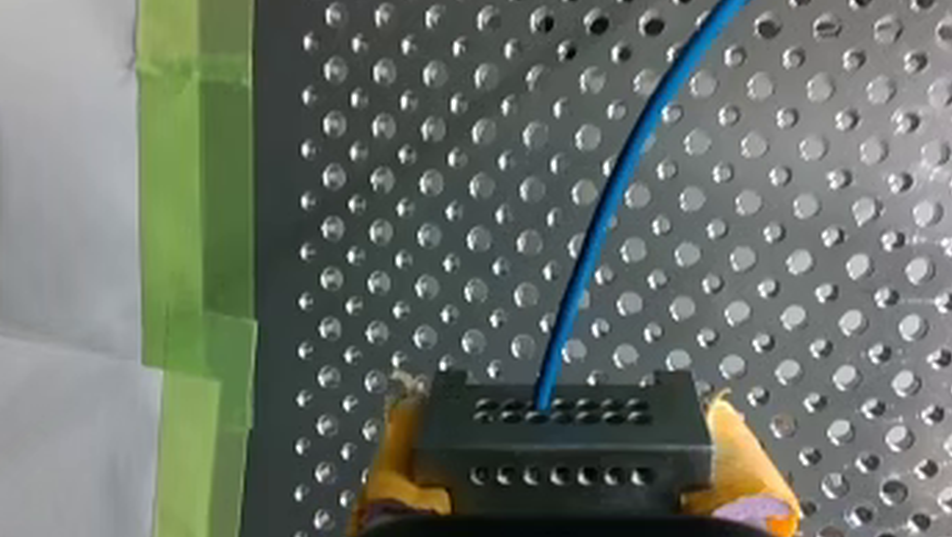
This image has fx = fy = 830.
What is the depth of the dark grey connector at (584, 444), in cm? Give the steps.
Actual size ≈ 4.4 cm
Edges: (413, 444), (709, 444)
Apparent size = 709 − 413 = 296 px
Distance = focal length × actual size ÷ apparent size = 830 × 4.4 ÷ 296 = 12.3 cm
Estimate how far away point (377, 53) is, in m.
0.319
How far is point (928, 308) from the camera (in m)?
0.295
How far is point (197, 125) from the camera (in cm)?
33.7
